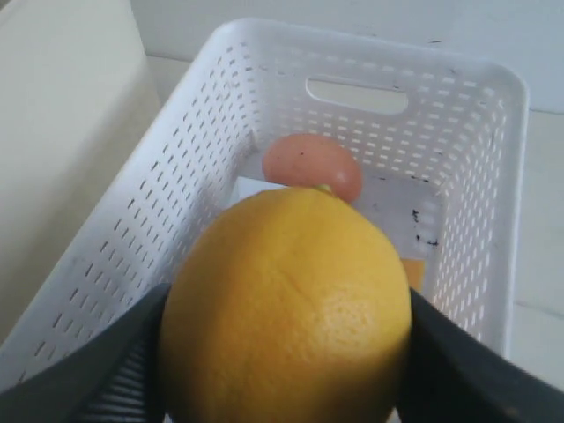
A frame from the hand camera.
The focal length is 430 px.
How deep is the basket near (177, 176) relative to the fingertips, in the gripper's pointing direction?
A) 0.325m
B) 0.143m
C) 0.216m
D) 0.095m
D)
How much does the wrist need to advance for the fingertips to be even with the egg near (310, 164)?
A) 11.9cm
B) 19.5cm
A)
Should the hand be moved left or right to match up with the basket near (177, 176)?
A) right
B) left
B)
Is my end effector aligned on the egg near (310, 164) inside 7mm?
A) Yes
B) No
B)
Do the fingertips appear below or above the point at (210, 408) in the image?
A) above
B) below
A)
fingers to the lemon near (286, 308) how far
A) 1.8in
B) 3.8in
A)
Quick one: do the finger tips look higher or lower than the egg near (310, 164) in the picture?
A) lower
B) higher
A)
